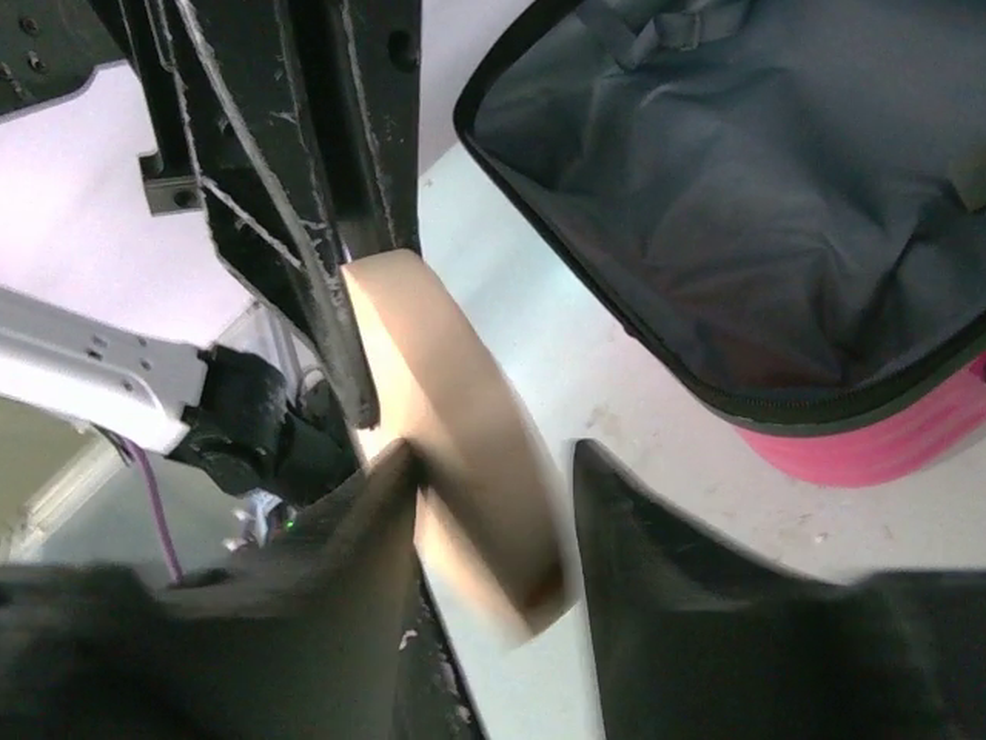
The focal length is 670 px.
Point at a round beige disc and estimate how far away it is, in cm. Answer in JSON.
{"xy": [450, 407], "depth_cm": 11.5}
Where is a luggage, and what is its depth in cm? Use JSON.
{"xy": [828, 178], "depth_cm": 39.2}
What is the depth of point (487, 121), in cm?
51.4
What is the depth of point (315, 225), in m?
0.142
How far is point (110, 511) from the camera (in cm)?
72.4
